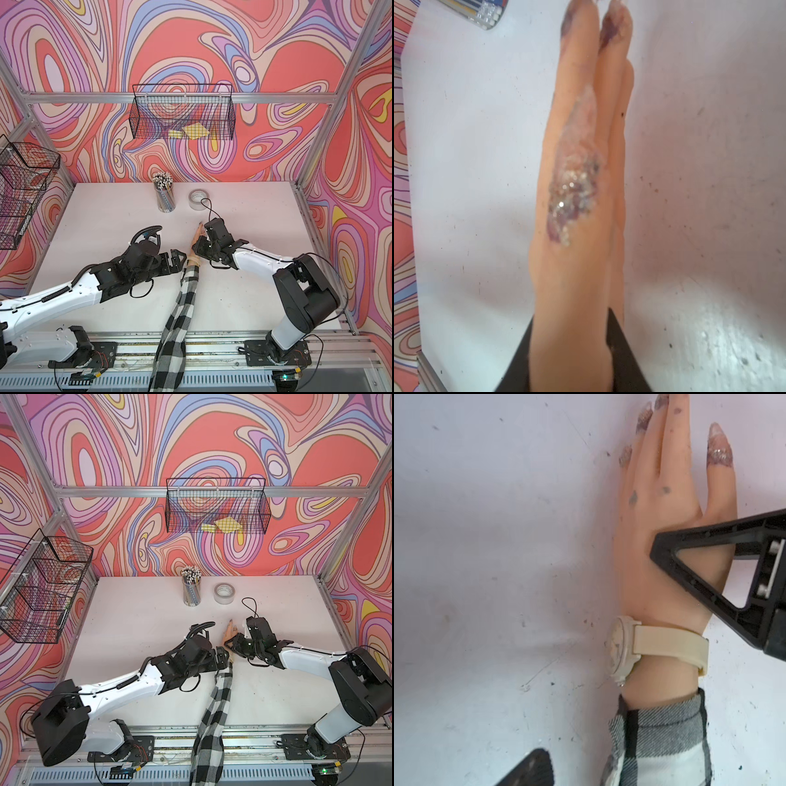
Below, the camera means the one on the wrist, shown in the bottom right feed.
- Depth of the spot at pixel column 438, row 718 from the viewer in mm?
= 192
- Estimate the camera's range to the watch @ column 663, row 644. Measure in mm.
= 166
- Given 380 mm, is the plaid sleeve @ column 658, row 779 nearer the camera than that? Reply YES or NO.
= YES.
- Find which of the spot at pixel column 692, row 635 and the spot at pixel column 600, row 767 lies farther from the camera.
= spot at pixel column 600, row 767
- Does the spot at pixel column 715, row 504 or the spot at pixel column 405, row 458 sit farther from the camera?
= spot at pixel column 405, row 458
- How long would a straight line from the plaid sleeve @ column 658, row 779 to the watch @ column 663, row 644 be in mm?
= 65
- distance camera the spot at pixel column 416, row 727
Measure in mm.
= 188
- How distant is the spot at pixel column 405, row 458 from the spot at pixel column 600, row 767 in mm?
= 204
